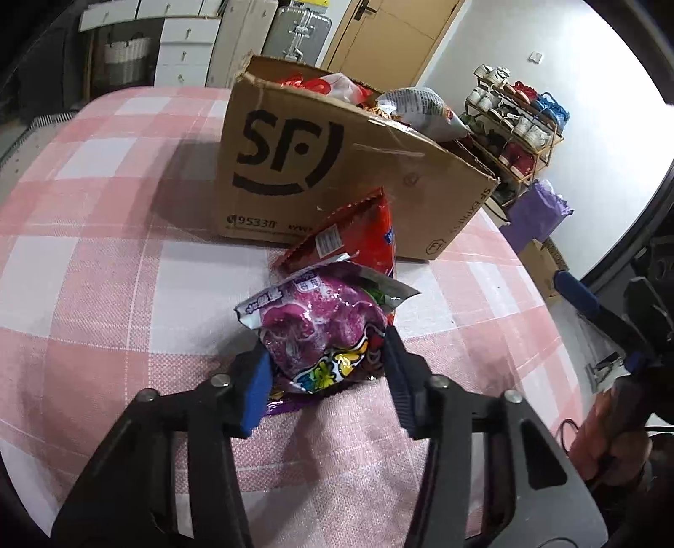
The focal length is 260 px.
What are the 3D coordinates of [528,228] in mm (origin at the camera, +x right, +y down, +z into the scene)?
(1137, -216, 1162)

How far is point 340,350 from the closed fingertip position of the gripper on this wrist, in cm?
1.9

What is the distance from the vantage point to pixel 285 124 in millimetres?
120

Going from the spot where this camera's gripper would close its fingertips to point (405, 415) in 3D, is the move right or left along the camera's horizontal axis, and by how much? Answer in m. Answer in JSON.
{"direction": "right", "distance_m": 0.026}

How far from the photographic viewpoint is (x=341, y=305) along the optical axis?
0.11 metres

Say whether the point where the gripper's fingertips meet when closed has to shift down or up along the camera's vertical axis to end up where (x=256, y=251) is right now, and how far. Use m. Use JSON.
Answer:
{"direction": "up", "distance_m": 0.046}

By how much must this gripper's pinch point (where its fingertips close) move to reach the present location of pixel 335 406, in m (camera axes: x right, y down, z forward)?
(0.004, 0.046, 0.005)

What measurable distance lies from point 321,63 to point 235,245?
2311mm

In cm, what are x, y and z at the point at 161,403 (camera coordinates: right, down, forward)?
(-5.2, 4.3, 6.1)

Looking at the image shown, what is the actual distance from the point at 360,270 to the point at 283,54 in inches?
68.83

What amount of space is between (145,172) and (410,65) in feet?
8.81

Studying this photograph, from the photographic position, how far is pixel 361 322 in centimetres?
11.4

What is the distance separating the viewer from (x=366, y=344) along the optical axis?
0.378ft

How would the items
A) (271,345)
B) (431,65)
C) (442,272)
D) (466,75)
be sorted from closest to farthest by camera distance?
(271,345) → (442,272) → (466,75) → (431,65)

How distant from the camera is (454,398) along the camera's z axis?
65 millimetres

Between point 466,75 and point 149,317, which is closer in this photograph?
point 149,317

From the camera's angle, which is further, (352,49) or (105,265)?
(352,49)

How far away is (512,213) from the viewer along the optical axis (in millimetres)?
1250

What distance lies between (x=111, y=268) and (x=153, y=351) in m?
0.07

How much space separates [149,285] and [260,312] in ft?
0.28

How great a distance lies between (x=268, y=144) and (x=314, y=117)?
0.03 m

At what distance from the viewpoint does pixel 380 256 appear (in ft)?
0.46

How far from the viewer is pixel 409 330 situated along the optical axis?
19.4 centimetres

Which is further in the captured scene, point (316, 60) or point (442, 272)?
point (316, 60)

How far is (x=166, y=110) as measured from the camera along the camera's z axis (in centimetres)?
25.9

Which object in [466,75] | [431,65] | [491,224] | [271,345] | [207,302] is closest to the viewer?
[271,345]

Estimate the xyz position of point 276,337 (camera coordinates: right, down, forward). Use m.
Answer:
(-0.022, 0.029, 0.104)
